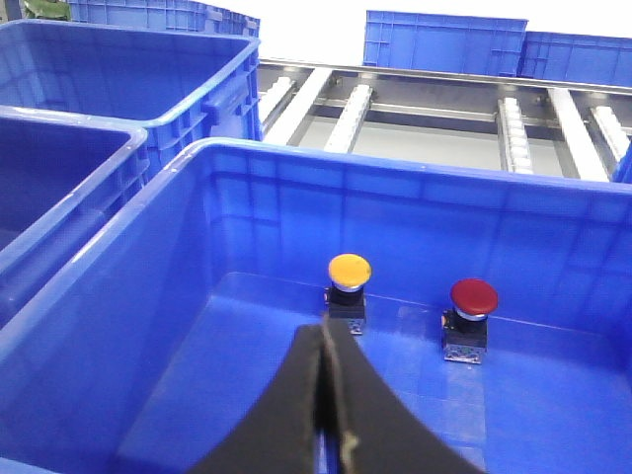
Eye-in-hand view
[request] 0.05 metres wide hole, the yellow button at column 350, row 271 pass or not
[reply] yes
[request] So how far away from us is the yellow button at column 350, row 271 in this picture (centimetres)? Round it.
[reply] 41
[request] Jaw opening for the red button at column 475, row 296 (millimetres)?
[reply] 36
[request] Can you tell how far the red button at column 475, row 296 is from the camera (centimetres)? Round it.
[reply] 39
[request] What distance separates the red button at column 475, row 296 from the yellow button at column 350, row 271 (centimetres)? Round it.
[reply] 10
